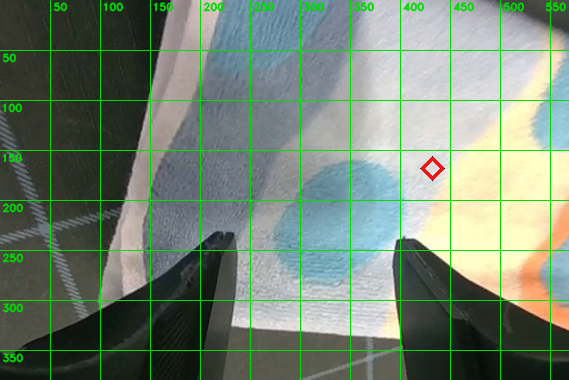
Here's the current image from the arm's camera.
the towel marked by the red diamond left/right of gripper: right
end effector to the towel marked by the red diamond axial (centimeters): 3.3
